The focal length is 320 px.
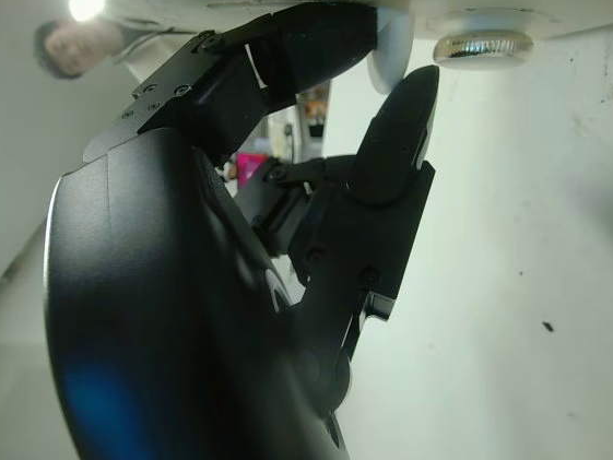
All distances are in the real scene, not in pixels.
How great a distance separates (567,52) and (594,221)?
6.5 cm

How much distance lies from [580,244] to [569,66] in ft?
0.223

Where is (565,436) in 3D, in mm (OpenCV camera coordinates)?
(106, 84, 136)

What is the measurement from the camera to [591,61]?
11.4 centimetres

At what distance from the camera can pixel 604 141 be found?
0.113 meters

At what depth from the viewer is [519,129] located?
5.96 inches

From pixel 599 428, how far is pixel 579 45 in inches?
5.55

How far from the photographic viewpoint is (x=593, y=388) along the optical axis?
0.123m

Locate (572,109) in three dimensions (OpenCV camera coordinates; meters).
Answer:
(0.101, -0.046, 0.124)

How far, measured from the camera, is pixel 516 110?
0.152 metres

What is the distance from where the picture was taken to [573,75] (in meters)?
0.122

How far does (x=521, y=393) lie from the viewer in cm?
16.1

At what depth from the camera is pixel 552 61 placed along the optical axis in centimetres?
13.0

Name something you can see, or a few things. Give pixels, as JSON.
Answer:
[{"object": "lever", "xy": [391, 48]}, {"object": "chrome knob", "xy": [486, 46]}]
